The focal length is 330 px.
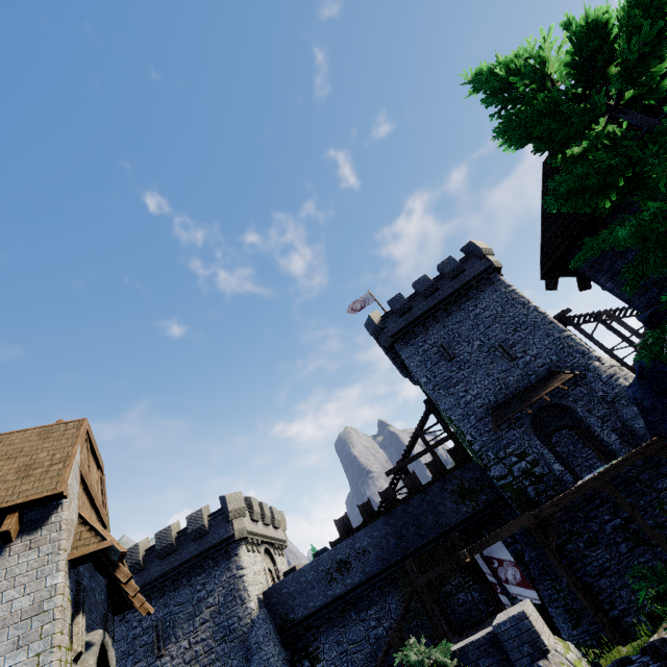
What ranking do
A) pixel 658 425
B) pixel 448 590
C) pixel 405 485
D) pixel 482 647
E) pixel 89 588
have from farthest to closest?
pixel 405 485
pixel 448 590
pixel 482 647
pixel 89 588
pixel 658 425

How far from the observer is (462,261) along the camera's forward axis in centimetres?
2723

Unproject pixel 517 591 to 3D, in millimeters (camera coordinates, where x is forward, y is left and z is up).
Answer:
(15664, -8640, -12115)

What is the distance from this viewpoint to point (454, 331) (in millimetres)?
25391

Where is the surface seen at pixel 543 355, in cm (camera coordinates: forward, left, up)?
(2203, -1387, -148)

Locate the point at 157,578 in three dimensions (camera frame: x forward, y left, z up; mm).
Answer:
(23641, 12448, -17398)

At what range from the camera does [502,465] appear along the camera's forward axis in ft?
66.7

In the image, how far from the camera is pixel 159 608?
2295 centimetres

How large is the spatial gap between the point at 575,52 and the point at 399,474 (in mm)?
26587

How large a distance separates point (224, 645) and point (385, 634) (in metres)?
10.1

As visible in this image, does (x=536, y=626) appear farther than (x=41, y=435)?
No

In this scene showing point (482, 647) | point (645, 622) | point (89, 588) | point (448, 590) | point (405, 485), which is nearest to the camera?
point (89, 588)

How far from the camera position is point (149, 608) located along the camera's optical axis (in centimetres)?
1066

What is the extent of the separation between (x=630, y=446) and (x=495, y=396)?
6.98m

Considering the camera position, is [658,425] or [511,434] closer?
[658,425]

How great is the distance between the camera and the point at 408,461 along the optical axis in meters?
25.6

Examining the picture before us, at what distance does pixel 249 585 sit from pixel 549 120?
28516 mm

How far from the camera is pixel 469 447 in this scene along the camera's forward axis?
21.8 metres

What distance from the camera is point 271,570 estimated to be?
90.5 ft

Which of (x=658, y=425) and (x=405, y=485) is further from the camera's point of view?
(x=405, y=485)

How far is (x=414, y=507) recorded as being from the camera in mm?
22844

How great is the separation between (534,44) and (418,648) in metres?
13.5

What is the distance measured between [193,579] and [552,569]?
74.3 ft
